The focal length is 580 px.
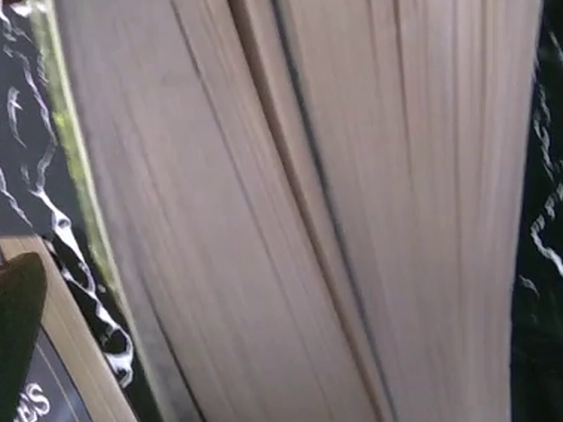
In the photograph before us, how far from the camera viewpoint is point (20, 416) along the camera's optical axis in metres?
0.255

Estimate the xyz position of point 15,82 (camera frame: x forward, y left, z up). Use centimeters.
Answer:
(27.1, 13.1, 6.3)

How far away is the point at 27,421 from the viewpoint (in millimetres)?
253

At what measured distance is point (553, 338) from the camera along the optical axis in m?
0.182

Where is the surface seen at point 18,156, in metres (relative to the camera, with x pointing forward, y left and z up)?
(0.274, 0.130, 0.027)

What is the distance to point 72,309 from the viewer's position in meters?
0.260

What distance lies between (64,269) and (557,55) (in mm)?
216

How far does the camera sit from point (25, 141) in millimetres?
271

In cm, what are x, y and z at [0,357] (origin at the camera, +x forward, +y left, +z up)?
(11.6, 5.9, -3.1)

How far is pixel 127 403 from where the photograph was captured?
25.5 cm

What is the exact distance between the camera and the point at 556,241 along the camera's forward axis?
7.04 inches

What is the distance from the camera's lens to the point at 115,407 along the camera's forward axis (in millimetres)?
249

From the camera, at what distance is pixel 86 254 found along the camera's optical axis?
0.851ft
